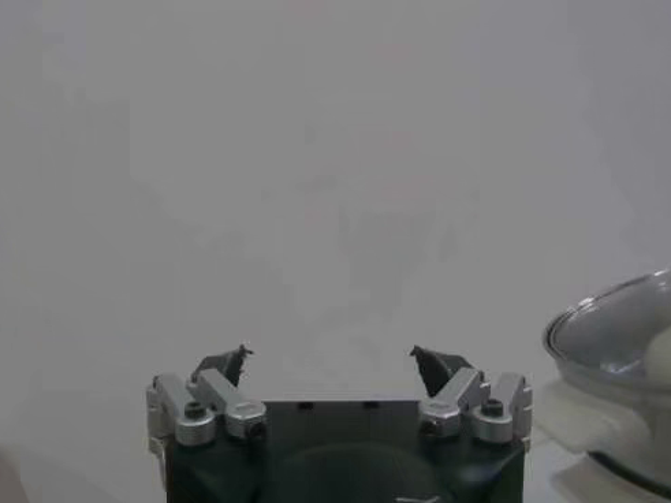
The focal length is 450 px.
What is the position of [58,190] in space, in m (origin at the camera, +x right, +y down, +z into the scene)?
(-0.348, -0.076, 0.539)

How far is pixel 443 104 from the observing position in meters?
0.627

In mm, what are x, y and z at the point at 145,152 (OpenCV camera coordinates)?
(-242, -126, 557)

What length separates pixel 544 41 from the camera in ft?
2.156

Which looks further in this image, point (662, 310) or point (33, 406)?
point (33, 406)

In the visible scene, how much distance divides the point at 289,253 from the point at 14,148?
0.366m

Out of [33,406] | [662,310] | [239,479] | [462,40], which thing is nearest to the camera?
[239,479]

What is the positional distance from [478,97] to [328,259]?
0.308 m

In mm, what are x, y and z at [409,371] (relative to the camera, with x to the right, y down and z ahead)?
(99, 162, 616)

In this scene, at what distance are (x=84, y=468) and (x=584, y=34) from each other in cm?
90.6

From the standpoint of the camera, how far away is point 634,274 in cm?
67.3

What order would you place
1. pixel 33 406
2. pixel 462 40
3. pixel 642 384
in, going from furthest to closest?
pixel 462 40 > pixel 33 406 > pixel 642 384

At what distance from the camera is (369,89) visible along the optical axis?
60.8cm

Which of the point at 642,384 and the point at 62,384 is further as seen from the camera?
the point at 62,384

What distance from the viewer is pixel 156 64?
556 millimetres

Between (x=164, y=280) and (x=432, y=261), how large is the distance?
35.5cm

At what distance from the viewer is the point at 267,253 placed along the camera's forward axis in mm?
583

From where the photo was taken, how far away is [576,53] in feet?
2.187

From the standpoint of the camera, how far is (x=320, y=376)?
0.595m

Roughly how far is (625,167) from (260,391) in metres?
0.607

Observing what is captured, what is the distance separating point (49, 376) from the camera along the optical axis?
539 millimetres

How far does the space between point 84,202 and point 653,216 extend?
0.790 metres

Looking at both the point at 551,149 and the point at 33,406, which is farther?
the point at 551,149
